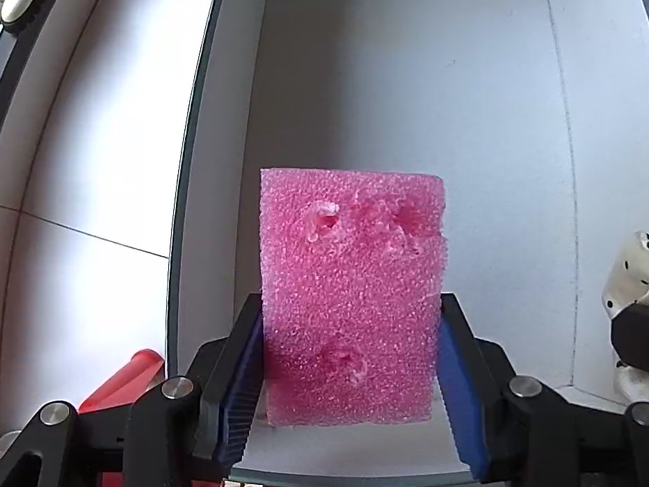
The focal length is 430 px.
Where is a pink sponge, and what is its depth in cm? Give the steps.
Position in the image: (350, 246)
Edge pixels: (263, 297), (439, 297)
Apparent span = 439 - 263 = 176 px
True span ~ 4.3 cm
Distance from the camera = focal length * true span / apparent span = 430 * 4.3 / 176 = 10.5 cm
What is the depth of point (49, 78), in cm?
74.6
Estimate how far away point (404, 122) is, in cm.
23.6
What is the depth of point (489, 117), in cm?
24.0
